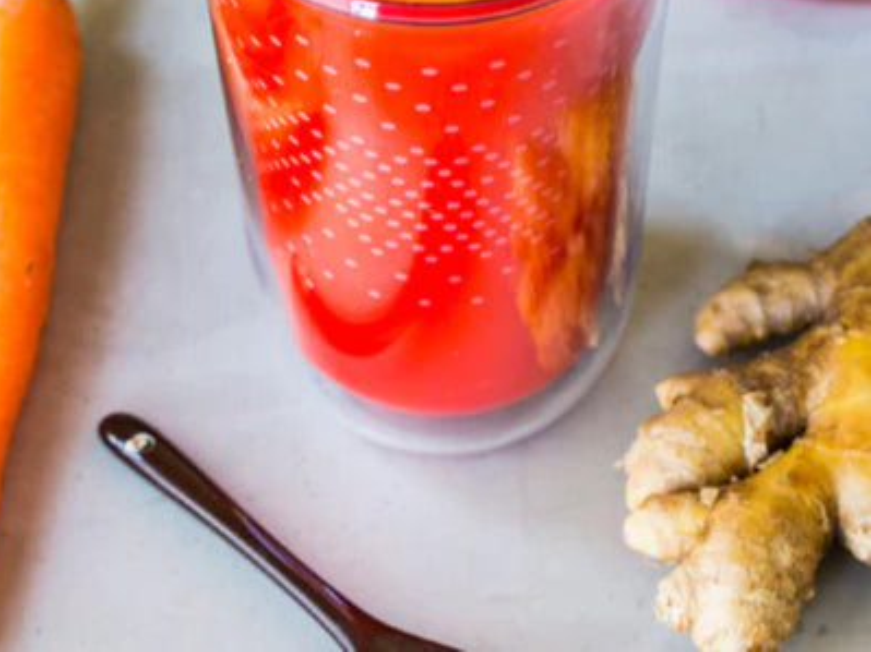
Along the viewing direction, how far away is the carrot @ 27,22? [centimetres]
Answer:
57.9 cm
